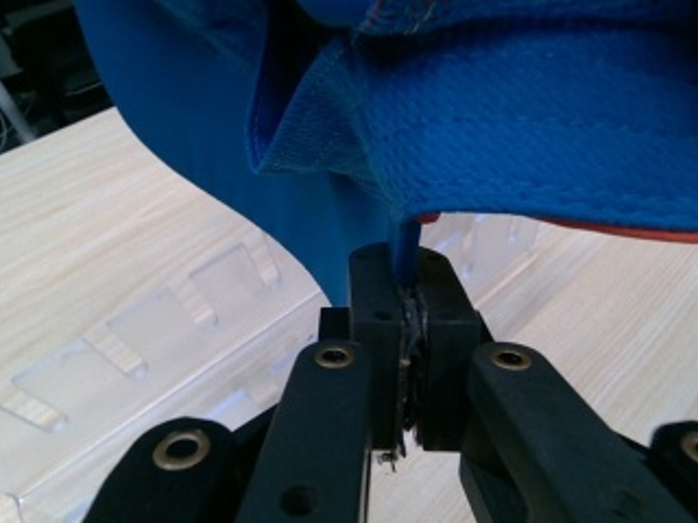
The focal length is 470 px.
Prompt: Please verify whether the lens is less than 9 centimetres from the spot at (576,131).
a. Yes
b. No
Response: a

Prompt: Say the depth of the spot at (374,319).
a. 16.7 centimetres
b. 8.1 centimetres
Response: b

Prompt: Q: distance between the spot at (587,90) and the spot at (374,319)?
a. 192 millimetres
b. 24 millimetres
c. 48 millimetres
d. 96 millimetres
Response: c

